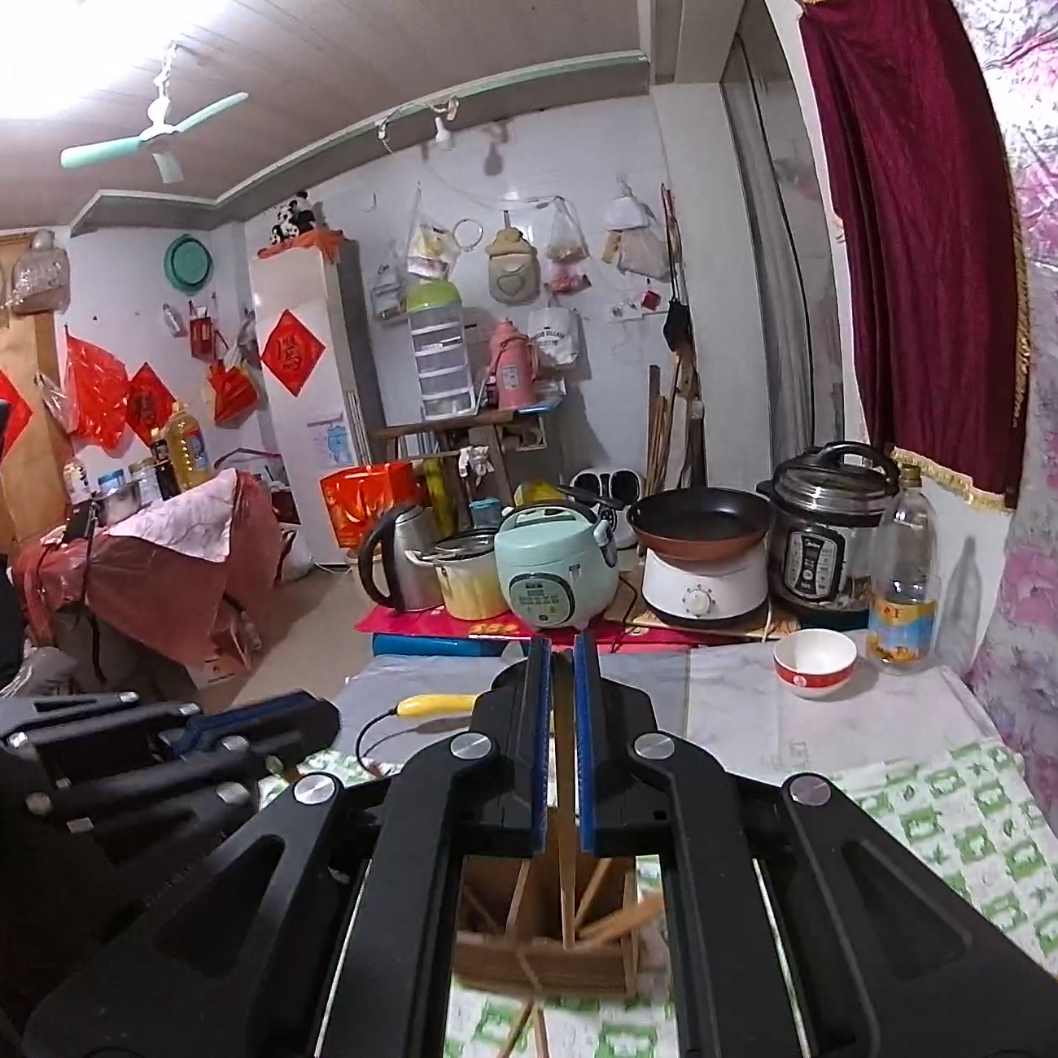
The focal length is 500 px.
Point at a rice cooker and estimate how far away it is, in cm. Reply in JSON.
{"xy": [556, 566], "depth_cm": 82.6}
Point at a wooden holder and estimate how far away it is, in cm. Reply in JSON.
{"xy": [548, 945], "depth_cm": 22.6}
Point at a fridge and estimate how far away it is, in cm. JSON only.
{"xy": [312, 391], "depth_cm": 218.4}
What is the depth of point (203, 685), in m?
1.556
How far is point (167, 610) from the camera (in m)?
1.239
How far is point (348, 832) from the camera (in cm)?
6.2
